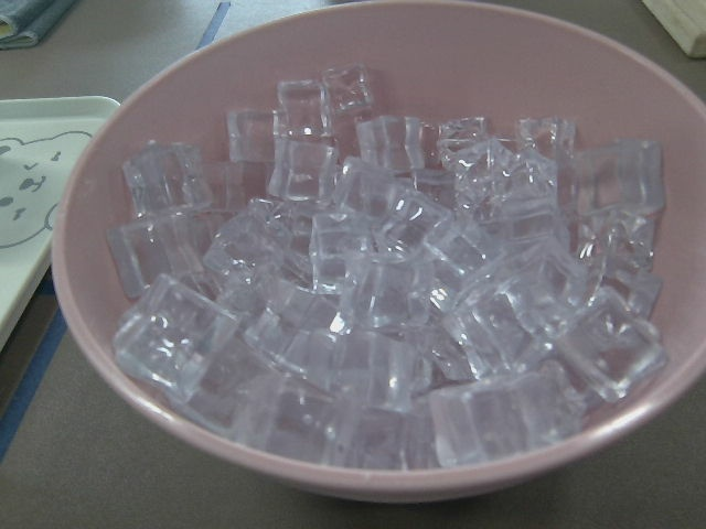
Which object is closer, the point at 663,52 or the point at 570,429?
the point at 570,429

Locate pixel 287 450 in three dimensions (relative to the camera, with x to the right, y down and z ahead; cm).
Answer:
(-1.6, 4.3, 12.0)

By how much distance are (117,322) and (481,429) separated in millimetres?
103

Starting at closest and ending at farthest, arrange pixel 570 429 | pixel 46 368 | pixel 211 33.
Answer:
1. pixel 570 429
2. pixel 46 368
3. pixel 211 33

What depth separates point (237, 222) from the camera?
7.64 inches

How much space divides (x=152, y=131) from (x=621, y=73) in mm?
169

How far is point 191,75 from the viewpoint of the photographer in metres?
0.202

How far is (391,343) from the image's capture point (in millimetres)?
150

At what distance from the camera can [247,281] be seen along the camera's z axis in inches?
7.10

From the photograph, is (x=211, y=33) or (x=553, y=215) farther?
(x=211, y=33)

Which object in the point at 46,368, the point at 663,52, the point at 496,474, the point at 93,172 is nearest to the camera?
the point at 496,474

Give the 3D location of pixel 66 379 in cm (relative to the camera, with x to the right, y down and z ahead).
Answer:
(-12.8, 5.0, 22.8)

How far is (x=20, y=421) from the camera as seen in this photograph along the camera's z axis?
0.710 ft

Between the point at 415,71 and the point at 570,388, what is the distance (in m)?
0.146

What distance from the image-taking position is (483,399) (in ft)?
0.413

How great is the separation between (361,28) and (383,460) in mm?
170

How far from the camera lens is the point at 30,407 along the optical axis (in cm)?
22.1

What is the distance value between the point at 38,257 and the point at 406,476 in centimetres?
24.4

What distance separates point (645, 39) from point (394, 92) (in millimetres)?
259

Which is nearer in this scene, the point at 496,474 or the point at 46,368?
the point at 496,474

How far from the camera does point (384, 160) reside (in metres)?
0.220

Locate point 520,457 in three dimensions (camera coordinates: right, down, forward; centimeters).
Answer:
(3.2, 3.6, 9.7)

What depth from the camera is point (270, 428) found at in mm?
123
